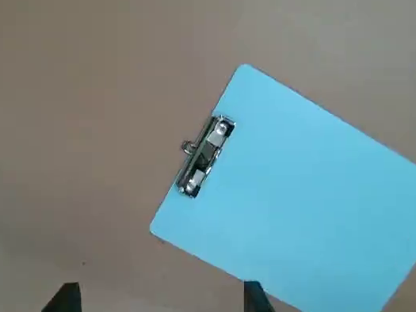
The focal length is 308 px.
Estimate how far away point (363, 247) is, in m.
0.37
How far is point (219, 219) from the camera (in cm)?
36.6
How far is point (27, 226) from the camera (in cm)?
36.4
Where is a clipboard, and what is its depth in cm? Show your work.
Pixel: (300, 209)
Endpoints: (188, 142), (407, 273)
Apparent size = √((407 - 188)² + (273 - 142)²) = 255 px
True size ≈ 31.7 cm
Depth = focal length × true size / apparent size = 308 × 31.7 / 255 = 38.3 cm
